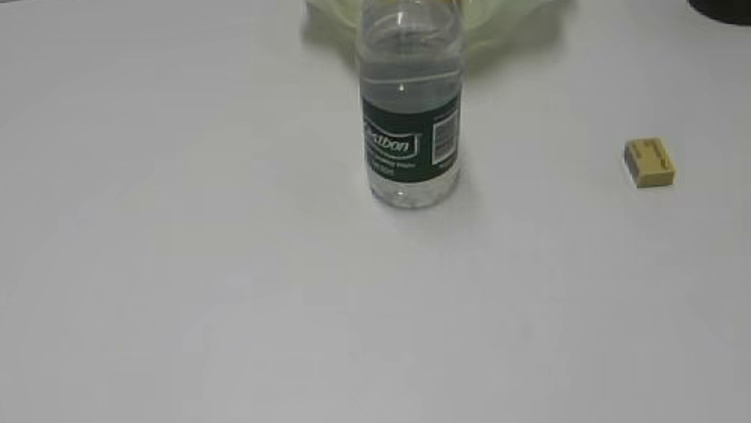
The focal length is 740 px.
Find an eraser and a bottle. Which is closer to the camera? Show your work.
Eraser: at (646, 155), depth ≈ 46.5 cm
Bottle: at (410, 33), depth ≈ 37.9 cm
Depths: 37.9 < 46.5
Closer: bottle
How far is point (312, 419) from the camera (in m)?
0.379
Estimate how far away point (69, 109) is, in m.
0.553
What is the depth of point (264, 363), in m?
0.402
